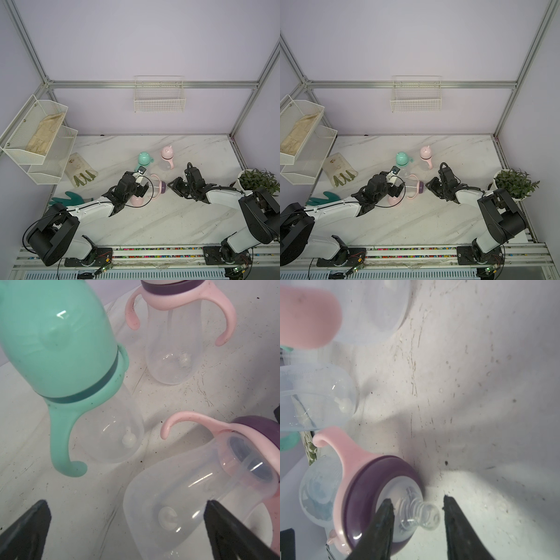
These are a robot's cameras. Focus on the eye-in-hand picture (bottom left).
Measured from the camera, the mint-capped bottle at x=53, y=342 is 3.2 inches away.
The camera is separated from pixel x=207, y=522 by 3.9 inches.
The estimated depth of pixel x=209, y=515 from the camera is 3.8 inches.
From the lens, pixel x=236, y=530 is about 3.0 inches away.
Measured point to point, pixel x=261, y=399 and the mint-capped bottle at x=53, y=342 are 9.9 inches apart.
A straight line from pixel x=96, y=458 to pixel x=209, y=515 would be 6.4 inches long.
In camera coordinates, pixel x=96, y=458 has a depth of 8.9 inches.
